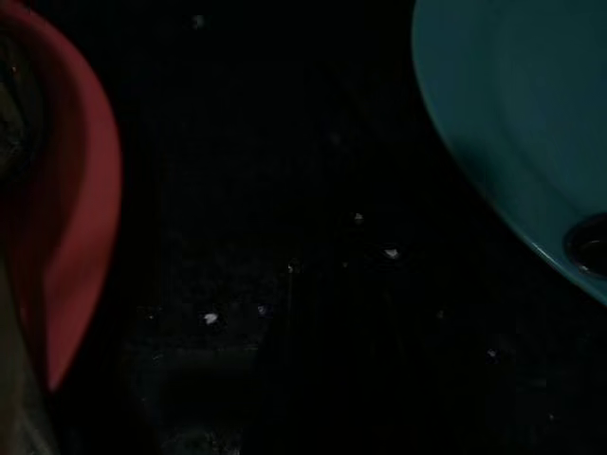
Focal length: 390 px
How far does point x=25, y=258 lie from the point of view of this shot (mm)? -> 112mm.
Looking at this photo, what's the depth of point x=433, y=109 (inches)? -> 5.3in.
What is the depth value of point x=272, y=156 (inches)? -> 5.5in.
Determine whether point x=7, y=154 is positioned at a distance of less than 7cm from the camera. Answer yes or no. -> No.
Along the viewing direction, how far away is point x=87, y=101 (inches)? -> 5.0in.
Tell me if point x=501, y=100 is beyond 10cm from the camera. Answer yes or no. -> Yes.
